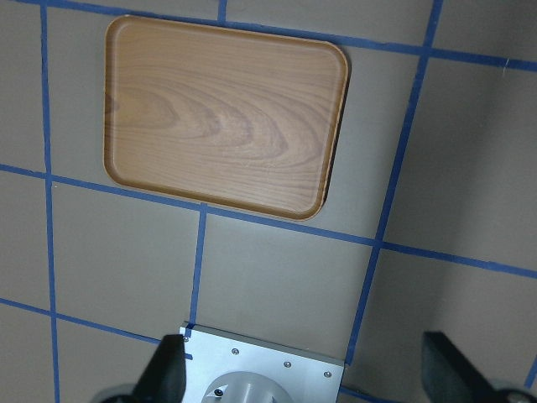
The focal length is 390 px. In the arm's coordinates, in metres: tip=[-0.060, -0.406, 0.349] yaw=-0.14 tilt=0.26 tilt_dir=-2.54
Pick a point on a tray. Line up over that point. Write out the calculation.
Tray: at (222, 115)
Spot straight below the gripper: (333, 172)
Offset right in the image ≈ -0.141 m
Offset up in the image ≈ 0.072 m
Image right, in the arm's axes = (cos(yaw), sin(yaw)) = (cos(-0.14), sin(-0.14)) = (0.990, -0.140)
Image up, in the arm's axes = (-sin(yaw), cos(yaw)) = (0.140, 0.990)
Move = offset right × image right + offset up × image up = -0.141 × (0.990, -0.140) + 0.072 × (0.140, 0.990) = (-0.130, 0.091) m
Goal = tip + move = (-0.060, -0.406) + (-0.130, 0.091) = (-0.190, -0.315) m
Distance to move = √((-0.130)² + 0.091²) = 0.159 m
Lined up before the move (within 0.02 m)? 0.159 ≥ 0.02, so no
